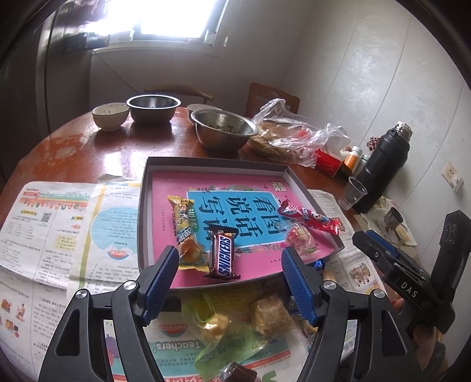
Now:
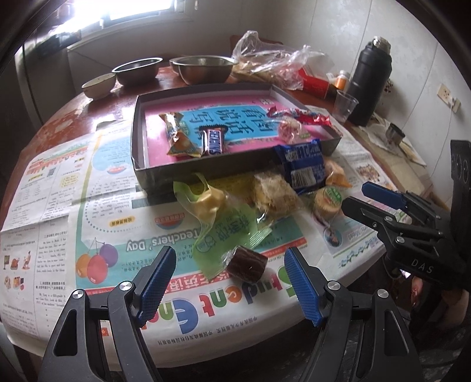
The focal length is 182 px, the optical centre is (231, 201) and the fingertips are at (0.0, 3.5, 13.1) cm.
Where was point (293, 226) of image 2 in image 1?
[281, 341]
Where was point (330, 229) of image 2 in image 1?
[312, 341]
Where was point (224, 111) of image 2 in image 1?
[236, 199]
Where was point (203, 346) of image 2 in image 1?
out of view
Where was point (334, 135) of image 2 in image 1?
[339, 243]
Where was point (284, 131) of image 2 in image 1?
[292, 241]
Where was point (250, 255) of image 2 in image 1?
[244, 374]
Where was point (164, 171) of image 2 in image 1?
[172, 290]
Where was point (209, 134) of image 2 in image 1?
[220, 242]
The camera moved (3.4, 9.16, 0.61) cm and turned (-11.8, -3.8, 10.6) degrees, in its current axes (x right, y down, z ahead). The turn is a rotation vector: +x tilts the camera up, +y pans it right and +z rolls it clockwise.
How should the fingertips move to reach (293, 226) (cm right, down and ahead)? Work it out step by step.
Same point in image 1: (281, 341)
Lens distortion: too large to triangulate
Depth ~ 18.7 cm
Right of the camera ~ 6.6 cm
Down from the camera ~ 2.7 cm
Offset = (right, down, depth) - fingertips = (6.6, 2.7, 18.7) - (0.0, 3.5, 13.1) = (6.6, -0.8, 5.6) cm
Would closing now pinch that exact spot? no
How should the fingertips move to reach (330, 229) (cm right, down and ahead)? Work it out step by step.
Same point in image 1: (312, 341)
Lens distortion: too large to triangulate
Depth ~ 18.9 cm
Right of the camera ~ 11.5 cm
Down from the camera ~ 3.3 cm
Offset = (right, down, depth) - fingertips = (11.5, 3.3, 18.9) - (0.0, 3.5, 13.1) = (11.5, -0.2, 5.8) cm
Would closing now pinch that exact spot? no
